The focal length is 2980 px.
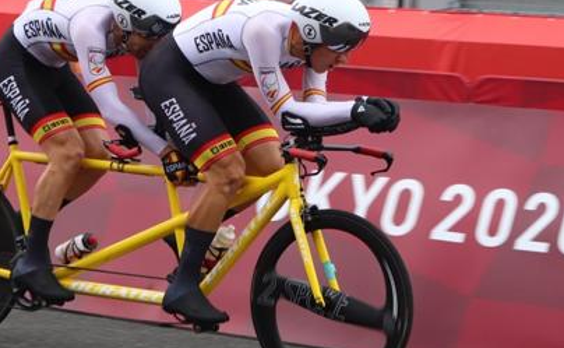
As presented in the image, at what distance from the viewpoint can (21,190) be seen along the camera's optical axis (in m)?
13.9

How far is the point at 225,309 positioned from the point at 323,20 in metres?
3.09

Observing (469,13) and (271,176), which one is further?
(469,13)

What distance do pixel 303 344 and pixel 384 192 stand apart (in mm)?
1971

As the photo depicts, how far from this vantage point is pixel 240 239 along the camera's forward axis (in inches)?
507

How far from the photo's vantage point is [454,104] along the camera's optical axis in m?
14.9

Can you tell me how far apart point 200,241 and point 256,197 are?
329 mm

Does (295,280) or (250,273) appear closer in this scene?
(295,280)

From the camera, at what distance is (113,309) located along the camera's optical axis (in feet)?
49.8

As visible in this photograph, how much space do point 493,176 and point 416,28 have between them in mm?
5762

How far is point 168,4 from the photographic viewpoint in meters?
12.9

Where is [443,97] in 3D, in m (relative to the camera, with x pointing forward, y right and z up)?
(17.31, 0.94, 0.45)

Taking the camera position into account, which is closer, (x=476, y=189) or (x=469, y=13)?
(x=476, y=189)

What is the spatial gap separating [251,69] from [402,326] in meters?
1.43

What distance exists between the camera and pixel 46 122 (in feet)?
44.5

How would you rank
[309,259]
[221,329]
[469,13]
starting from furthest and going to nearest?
1. [469,13]
2. [221,329]
3. [309,259]

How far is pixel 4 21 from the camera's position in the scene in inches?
850

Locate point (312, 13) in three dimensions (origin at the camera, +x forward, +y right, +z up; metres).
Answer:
(12.08, 0.12, 0.65)

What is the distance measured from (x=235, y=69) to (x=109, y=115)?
0.59 metres

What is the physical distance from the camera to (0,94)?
1384 cm

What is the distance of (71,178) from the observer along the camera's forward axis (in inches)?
534

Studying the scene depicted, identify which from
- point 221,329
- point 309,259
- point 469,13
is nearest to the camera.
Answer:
point 309,259

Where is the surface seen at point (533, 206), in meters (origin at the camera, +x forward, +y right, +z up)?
(13.99, 1.18, -0.15)
